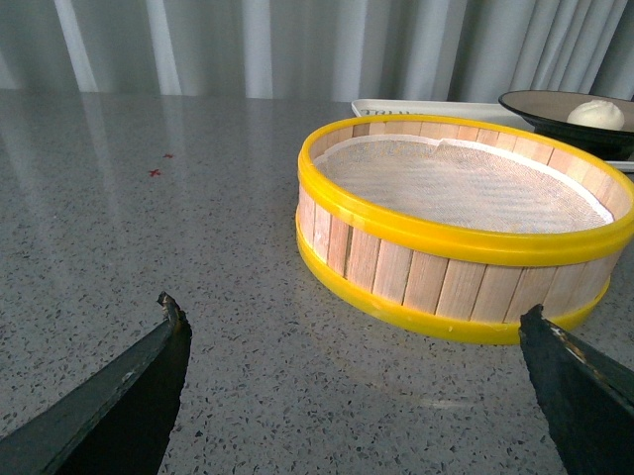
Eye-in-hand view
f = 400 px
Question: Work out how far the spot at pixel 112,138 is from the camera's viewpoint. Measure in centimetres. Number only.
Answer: 48

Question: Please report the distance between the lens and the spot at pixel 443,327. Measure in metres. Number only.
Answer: 0.21

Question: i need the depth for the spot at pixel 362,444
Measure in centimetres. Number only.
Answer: 16

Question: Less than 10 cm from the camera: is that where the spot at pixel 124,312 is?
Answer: No.

